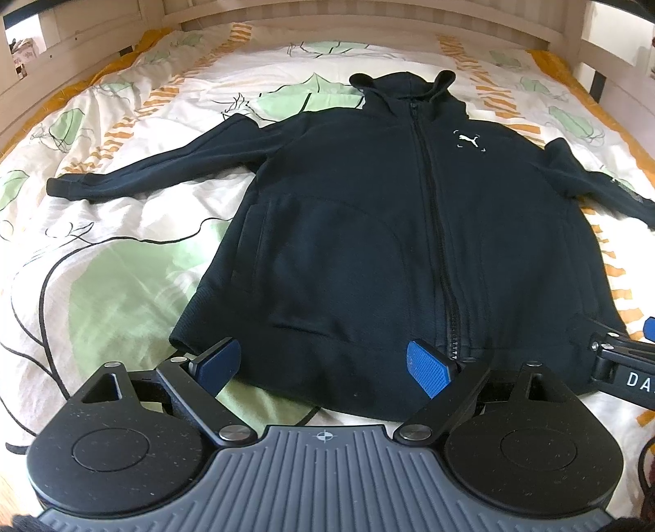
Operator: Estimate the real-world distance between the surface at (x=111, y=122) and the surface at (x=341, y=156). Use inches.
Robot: Around 23.9 inches.
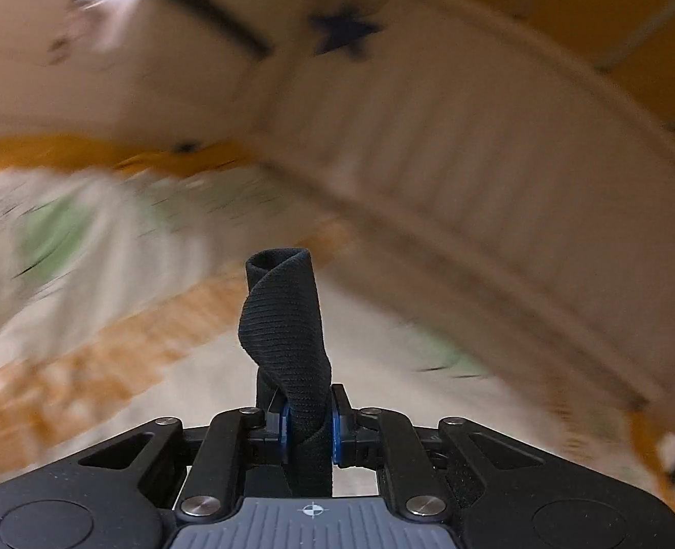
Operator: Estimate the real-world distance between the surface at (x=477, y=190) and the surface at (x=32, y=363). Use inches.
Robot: Around 47.8 inches.
